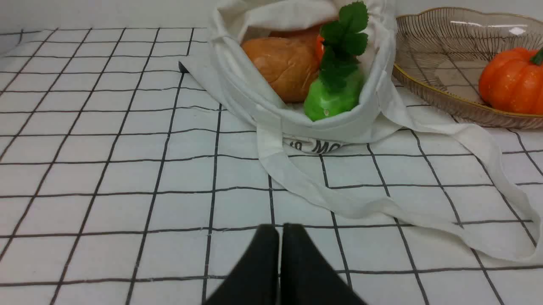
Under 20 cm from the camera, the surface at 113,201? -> No
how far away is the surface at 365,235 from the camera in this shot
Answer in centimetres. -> About 28.7 cm
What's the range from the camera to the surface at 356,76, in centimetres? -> About 32.2 cm
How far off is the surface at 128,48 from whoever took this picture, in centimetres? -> About 48.9 cm
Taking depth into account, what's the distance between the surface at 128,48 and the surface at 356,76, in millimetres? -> About 311 mm
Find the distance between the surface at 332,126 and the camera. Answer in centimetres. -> About 31.5 cm
